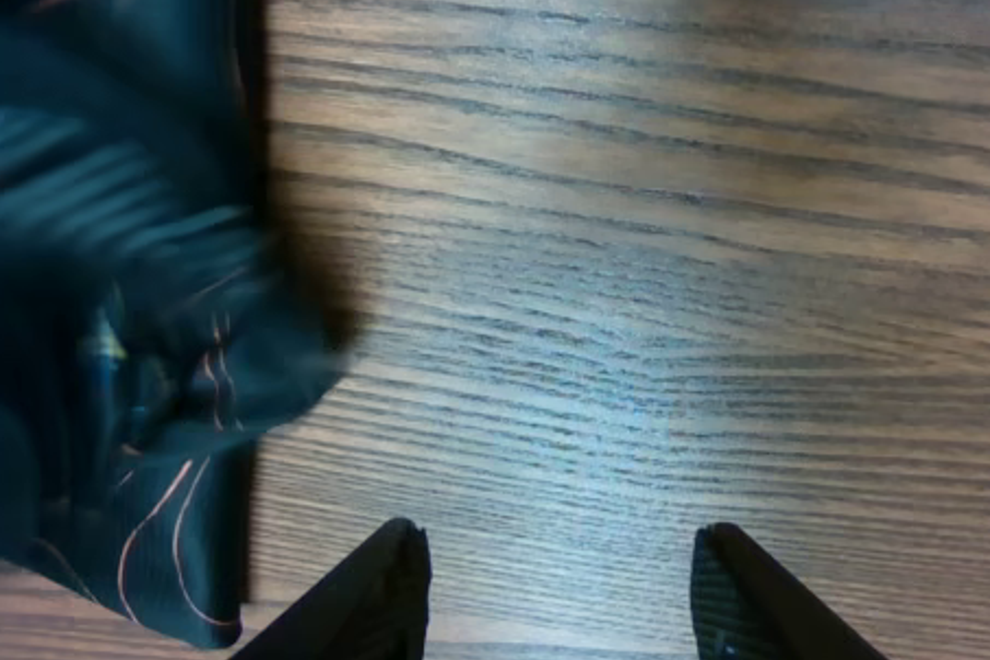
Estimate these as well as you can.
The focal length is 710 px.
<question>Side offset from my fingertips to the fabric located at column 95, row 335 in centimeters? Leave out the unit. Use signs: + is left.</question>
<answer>+10.0</answer>
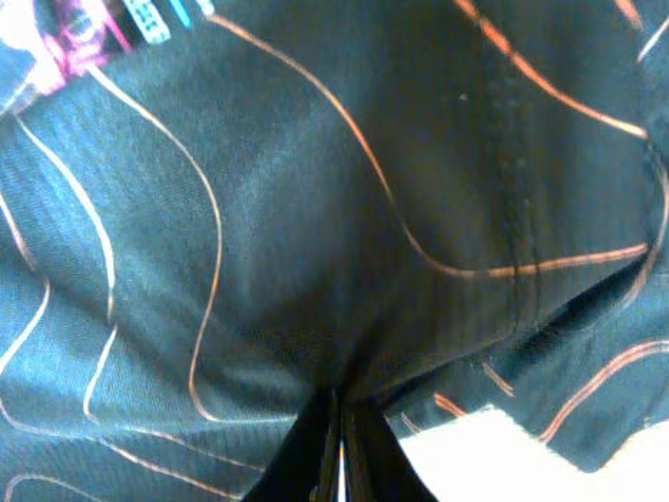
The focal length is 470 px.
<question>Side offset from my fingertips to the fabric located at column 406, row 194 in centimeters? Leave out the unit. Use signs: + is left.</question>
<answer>-1.1</answer>
